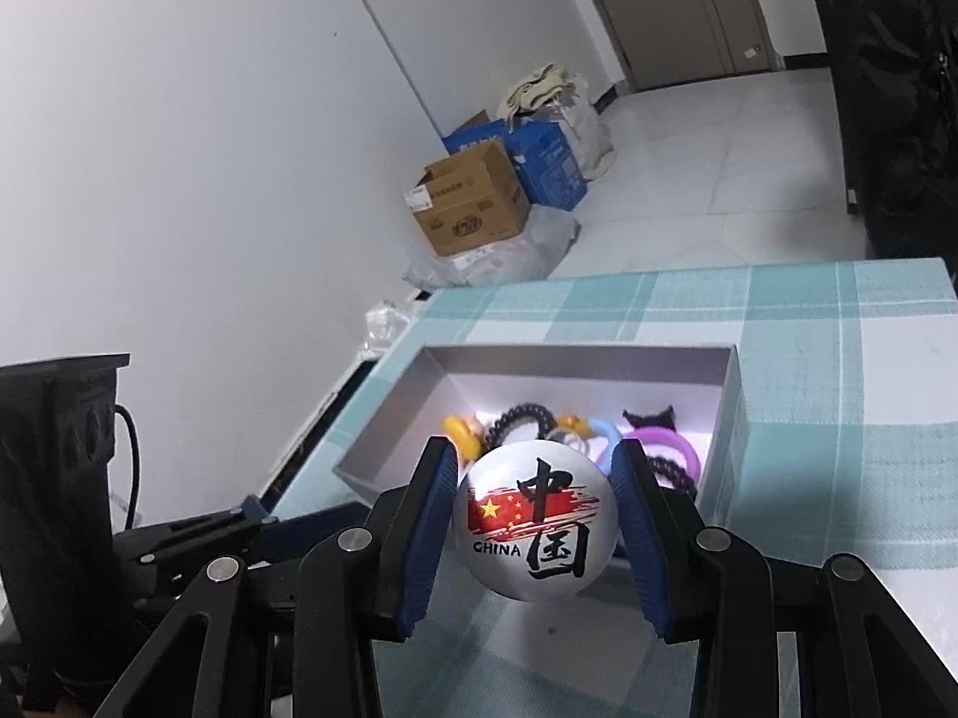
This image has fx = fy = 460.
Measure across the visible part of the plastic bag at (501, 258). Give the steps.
True size ~ 43.4 cm
Endpoints: (432, 290), (577, 224)
Size in pixels = sqrt((577 - 432)**2 + (290 - 224)**2) = 159 px
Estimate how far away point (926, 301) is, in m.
0.199
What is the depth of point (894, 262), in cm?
23.1
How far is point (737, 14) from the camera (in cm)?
170.6
